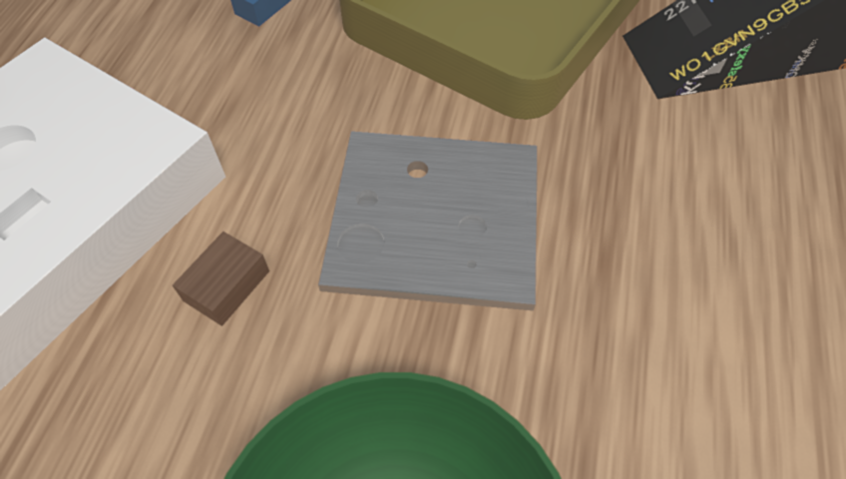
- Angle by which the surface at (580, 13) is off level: 0°
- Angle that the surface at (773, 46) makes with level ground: 90°
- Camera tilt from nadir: 32°
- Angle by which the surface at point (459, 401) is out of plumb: 20°
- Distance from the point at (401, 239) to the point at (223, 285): 4.0 inches
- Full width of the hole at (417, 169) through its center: 0.5 inches
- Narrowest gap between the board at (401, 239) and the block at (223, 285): 1.2 inches
